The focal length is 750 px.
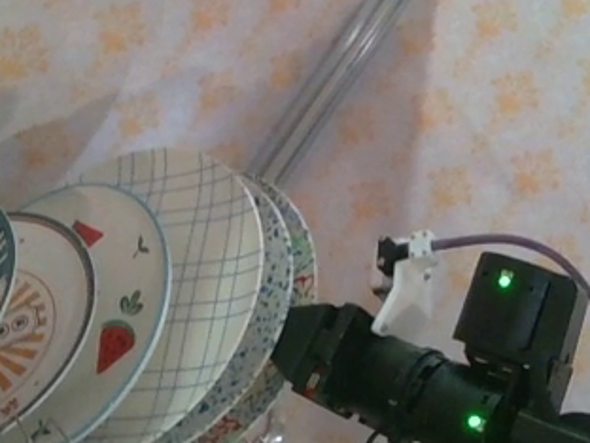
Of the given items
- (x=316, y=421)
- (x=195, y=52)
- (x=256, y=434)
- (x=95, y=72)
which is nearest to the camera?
(x=256, y=434)

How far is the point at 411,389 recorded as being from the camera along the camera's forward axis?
1.482 ft

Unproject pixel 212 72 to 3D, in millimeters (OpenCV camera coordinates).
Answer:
(-82, -152, 773)

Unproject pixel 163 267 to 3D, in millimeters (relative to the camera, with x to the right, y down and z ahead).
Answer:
(-87, 31, 510)

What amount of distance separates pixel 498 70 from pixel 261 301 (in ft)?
1.446

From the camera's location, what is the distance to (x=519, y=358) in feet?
1.373

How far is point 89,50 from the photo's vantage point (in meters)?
0.663

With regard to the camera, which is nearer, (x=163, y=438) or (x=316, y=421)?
(x=163, y=438)

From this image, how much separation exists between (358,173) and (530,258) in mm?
226

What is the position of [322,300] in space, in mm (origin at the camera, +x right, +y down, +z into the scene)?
(33, 90, 851)

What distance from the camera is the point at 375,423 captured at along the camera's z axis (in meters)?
0.478

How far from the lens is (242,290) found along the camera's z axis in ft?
1.675

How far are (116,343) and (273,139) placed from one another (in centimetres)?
43.5

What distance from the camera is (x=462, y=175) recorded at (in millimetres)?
796

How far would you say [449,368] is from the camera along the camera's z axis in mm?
450

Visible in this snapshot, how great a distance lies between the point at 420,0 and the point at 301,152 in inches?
8.94

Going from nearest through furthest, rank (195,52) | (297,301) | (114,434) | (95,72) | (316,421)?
1. (114,434)
2. (297,301)
3. (95,72)
4. (195,52)
5. (316,421)

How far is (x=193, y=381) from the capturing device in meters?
0.495

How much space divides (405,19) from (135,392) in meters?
0.558

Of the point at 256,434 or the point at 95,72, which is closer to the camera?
the point at 256,434

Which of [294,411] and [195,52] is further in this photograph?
[294,411]

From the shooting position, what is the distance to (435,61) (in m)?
0.840

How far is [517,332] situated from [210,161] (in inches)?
10.75
